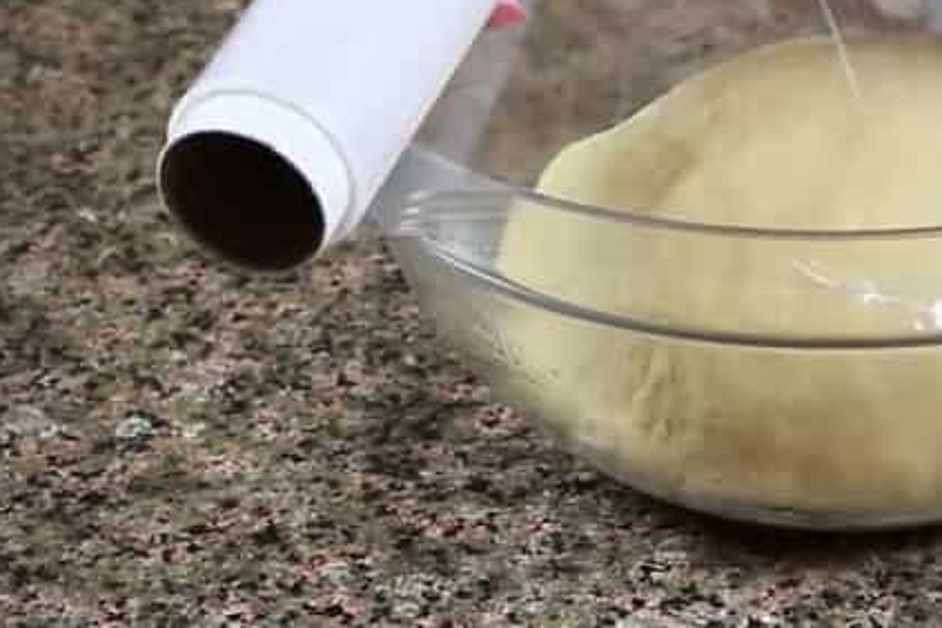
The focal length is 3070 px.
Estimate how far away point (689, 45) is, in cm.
101.0
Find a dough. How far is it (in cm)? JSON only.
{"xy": [849, 286], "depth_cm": 76.8}
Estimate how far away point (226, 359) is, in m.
0.95
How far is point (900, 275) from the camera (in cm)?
76.7
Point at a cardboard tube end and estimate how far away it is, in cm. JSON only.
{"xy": [254, 183], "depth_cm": 70.6}
